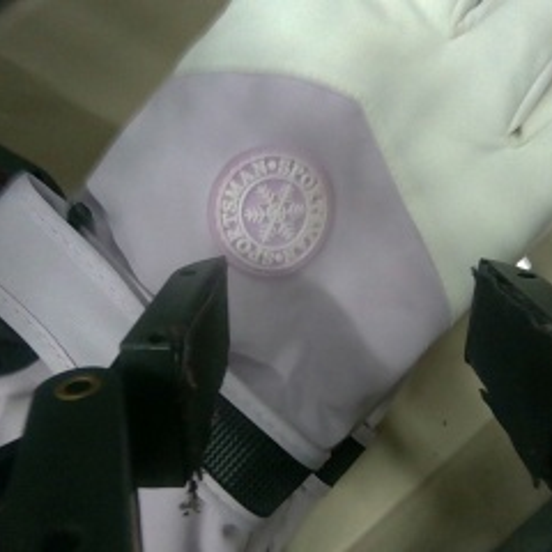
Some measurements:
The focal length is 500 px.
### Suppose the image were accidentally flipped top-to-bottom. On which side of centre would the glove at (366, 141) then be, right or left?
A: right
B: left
A

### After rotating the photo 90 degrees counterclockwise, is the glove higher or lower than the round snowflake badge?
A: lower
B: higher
B

